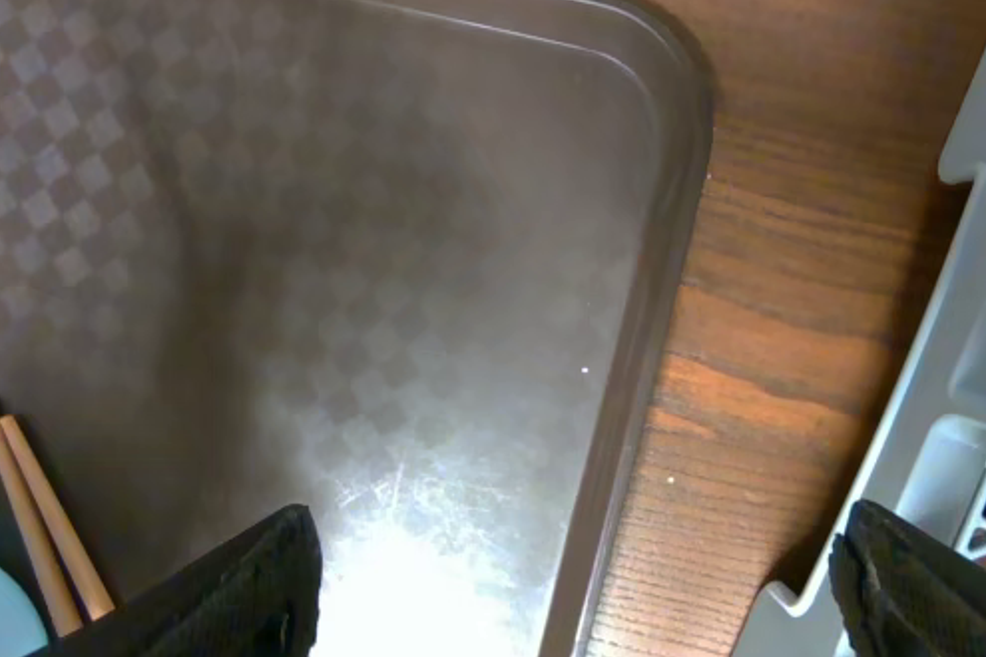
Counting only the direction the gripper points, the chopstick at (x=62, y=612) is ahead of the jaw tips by 101 millimetres.
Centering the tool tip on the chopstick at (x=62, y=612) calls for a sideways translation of 191 millimetres to the left.
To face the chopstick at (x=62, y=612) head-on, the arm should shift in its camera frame down.
